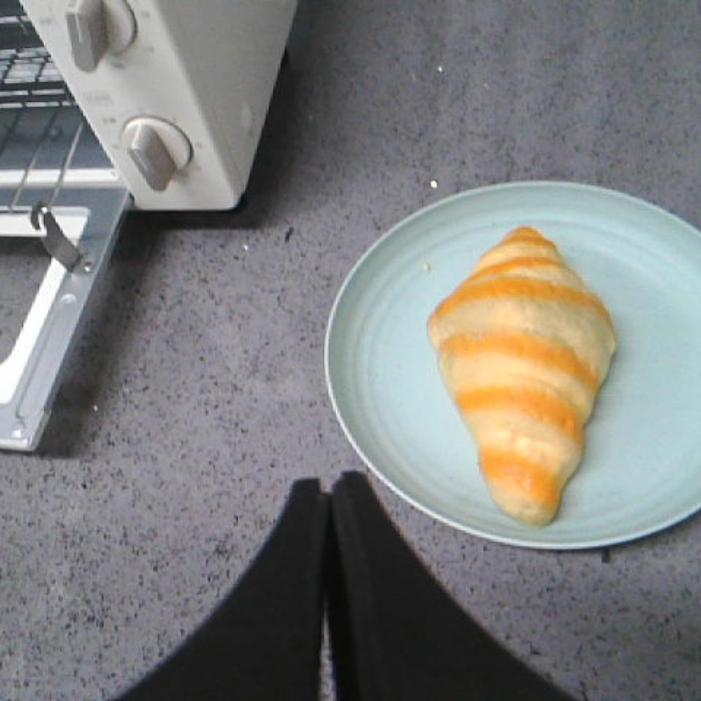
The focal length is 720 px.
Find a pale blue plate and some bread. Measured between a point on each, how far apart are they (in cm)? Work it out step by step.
Pale blue plate: at (685, 405), depth ~ 32.8 cm
Bread: at (523, 336), depth ~ 31.2 cm
Offset in the image plane ~ 8.3 cm
Depth offset = 32.8 - 31.2 = 1.6 cm
Total distance = sqrt(offset in the image plane**2 + depth offset**2) = sqrt(8.3**2 + 1.6**2) = 8.5 cm
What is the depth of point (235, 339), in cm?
39.7
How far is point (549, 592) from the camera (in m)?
0.298
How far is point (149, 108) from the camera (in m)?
0.357
